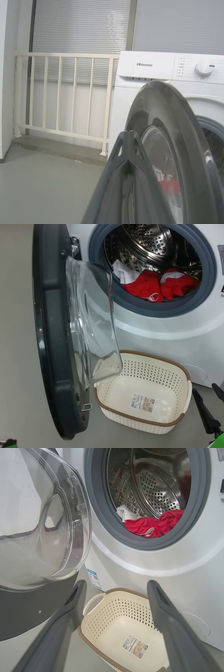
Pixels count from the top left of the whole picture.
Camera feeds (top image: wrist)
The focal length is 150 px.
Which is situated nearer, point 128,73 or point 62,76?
point 128,73

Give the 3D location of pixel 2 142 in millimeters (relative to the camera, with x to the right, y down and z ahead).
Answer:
(-857, 239, 1288)

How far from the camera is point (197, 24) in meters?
1.085

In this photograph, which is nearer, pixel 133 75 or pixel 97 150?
pixel 133 75

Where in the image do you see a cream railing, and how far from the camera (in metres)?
[64,93], 1.479 metres

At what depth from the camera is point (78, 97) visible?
1440 mm

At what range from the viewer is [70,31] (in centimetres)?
145.9

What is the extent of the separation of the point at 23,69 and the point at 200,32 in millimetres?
1604

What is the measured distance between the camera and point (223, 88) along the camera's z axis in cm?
42.8

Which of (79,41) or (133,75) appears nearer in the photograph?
(133,75)

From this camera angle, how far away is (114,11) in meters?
1.306

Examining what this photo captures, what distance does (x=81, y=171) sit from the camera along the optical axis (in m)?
1.213

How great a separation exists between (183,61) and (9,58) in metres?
1.406

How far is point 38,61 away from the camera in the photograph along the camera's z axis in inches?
60.78

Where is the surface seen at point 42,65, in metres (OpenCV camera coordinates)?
(-0.640, -0.433, 1.533)

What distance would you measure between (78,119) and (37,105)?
17.34 inches

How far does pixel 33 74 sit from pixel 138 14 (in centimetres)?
109.1

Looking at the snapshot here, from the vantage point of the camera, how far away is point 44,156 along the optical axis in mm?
1415
